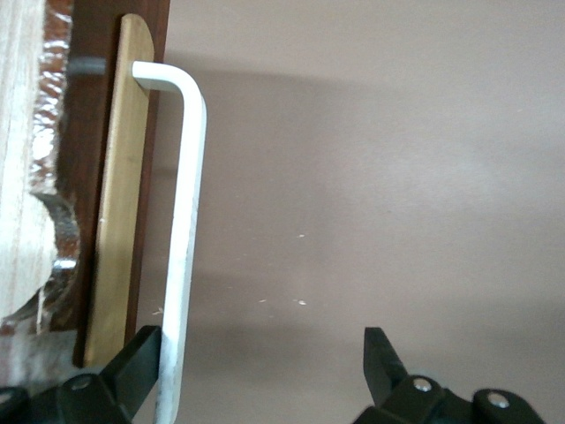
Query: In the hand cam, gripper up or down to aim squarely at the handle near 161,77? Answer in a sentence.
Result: The gripper should go up.
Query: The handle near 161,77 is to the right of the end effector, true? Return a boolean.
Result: false
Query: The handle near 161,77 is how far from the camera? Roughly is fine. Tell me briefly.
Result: Roughly 15 centimetres.
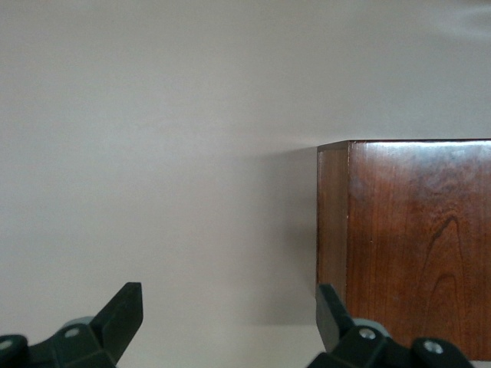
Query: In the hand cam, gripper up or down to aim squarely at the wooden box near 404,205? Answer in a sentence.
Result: The gripper should go up.
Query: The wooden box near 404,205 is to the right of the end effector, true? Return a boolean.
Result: true
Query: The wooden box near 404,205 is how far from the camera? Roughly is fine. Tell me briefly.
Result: Roughly 44 centimetres.
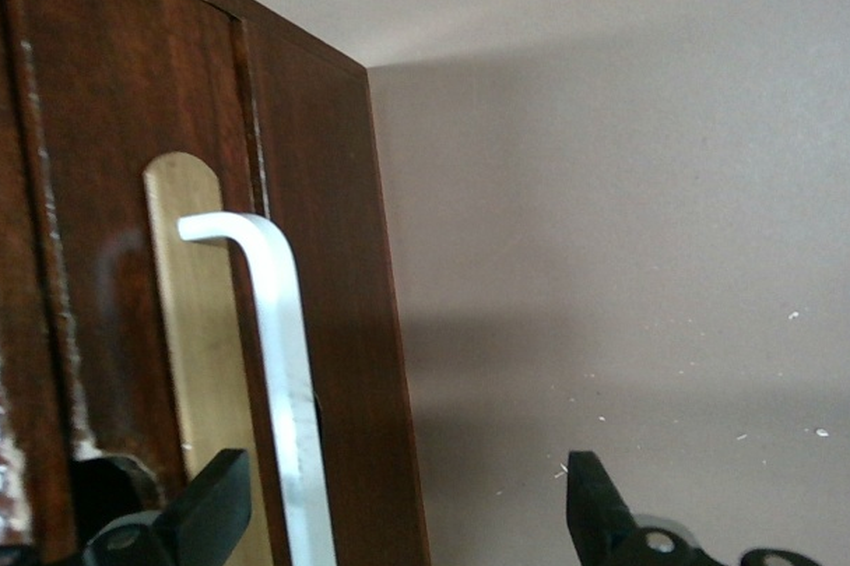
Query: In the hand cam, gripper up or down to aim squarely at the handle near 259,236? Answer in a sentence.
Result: The gripper should go up.
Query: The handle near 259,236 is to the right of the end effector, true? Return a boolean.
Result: false
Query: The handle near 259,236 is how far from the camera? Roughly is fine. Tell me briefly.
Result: Roughly 16 centimetres.
